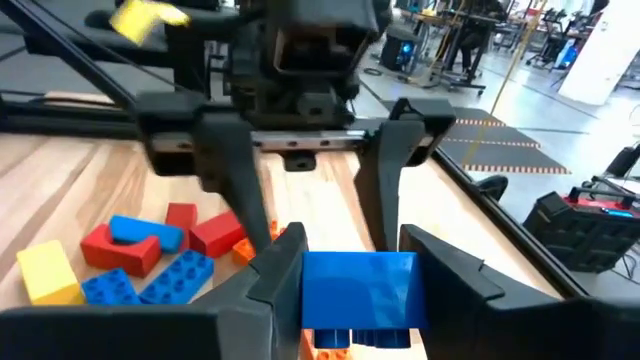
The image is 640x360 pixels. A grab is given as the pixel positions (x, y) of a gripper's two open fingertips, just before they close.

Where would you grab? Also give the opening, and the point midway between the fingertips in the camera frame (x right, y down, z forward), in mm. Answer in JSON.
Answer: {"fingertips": [[101, 265], [126, 242]], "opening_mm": 32, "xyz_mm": [-198, 66, 304]}

